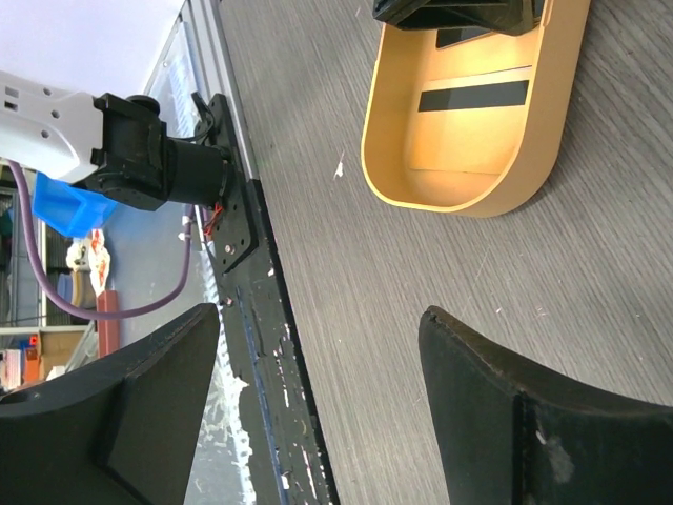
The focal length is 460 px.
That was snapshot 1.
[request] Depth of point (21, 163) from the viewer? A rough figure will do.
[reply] Roughly 35cm from the viewpoint.
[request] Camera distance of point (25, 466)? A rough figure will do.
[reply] Estimated at 5cm.
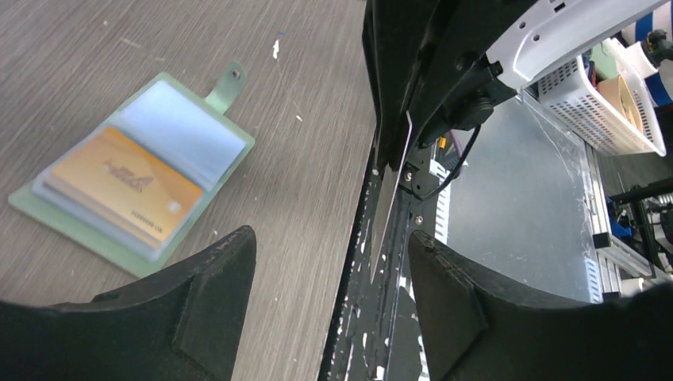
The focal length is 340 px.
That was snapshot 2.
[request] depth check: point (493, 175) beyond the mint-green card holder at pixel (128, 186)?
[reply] yes
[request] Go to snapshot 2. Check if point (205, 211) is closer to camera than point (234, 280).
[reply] no
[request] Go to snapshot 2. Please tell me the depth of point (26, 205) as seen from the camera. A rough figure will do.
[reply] Its depth is about 22cm.
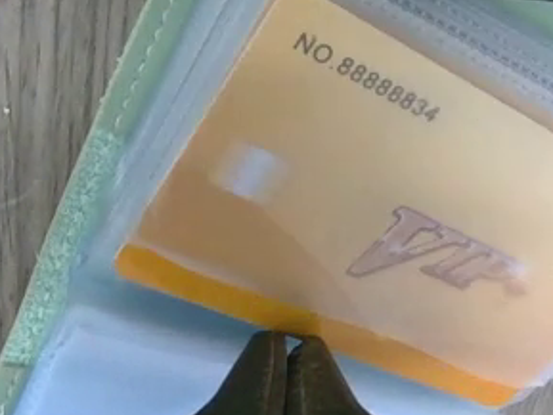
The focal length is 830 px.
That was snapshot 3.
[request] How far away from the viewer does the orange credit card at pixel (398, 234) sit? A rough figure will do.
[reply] About 13cm from the camera.
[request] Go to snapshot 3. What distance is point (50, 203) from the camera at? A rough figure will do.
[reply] 14cm or so.
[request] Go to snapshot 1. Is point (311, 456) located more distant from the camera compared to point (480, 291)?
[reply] yes
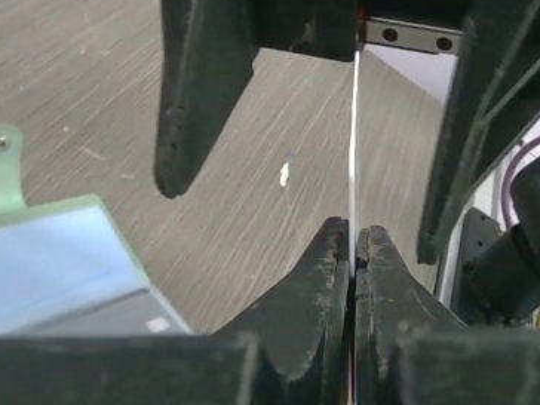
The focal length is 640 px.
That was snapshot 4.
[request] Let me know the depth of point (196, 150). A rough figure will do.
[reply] It's roughly 20cm from the lens.
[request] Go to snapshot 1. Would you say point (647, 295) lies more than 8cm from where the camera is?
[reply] yes
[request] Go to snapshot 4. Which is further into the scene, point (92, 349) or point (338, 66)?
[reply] Point (338, 66) is the more distant one.
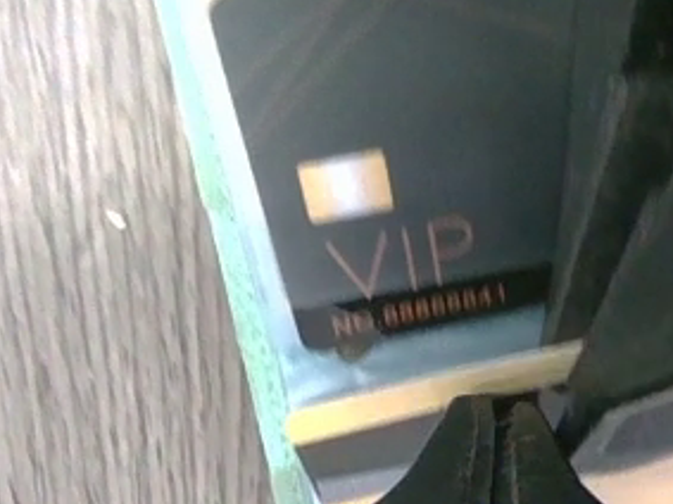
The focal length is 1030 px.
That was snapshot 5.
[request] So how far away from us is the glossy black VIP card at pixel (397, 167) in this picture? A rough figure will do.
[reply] The depth is 13cm.
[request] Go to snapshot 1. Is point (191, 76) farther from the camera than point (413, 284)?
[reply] yes
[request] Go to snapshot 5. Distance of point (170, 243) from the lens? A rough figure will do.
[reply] It's about 15cm away.
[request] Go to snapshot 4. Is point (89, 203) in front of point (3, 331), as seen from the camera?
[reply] no
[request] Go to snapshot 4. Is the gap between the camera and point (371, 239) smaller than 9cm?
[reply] no
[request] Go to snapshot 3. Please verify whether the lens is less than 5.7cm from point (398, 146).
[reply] no
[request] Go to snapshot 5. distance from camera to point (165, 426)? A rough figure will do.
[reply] Looks like 16cm.
